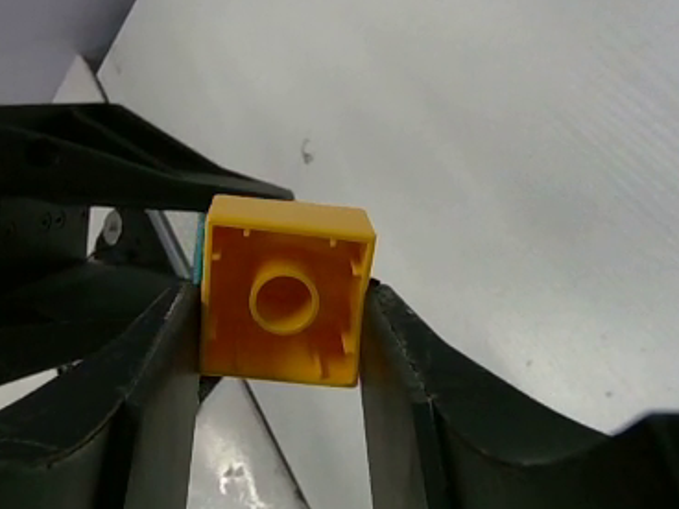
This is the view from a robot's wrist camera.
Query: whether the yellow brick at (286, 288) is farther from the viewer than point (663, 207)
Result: no
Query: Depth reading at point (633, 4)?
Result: Point (633, 4) sits about 13.4 inches away.
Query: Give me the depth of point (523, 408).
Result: I'd estimate 3.4 inches.
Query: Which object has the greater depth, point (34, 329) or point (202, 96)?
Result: Point (202, 96), I'd say.
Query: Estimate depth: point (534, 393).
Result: Roughly 14.2 inches from the viewpoint.
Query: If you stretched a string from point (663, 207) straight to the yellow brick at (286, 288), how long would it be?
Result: It comes to 9.4 inches.
